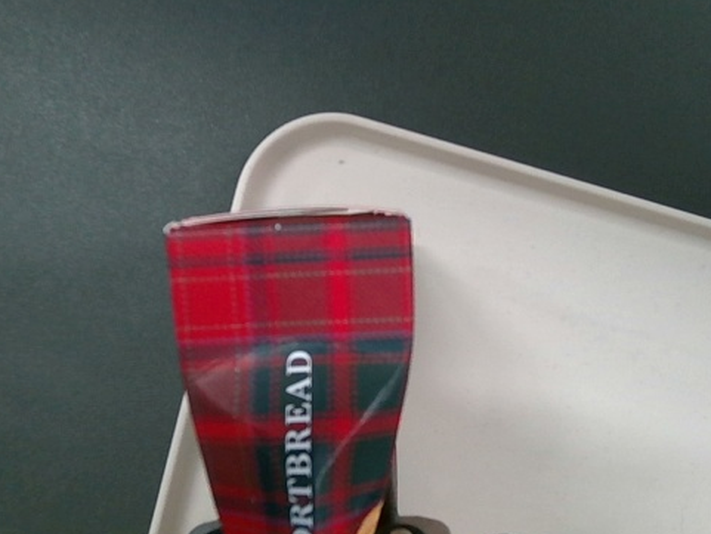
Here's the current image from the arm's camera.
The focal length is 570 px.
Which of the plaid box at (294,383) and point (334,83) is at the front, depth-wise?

plaid box at (294,383)

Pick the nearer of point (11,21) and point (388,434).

point (388,434)

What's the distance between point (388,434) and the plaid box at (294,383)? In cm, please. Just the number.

2

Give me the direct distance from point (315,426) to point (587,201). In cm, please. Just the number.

17

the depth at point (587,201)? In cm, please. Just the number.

22

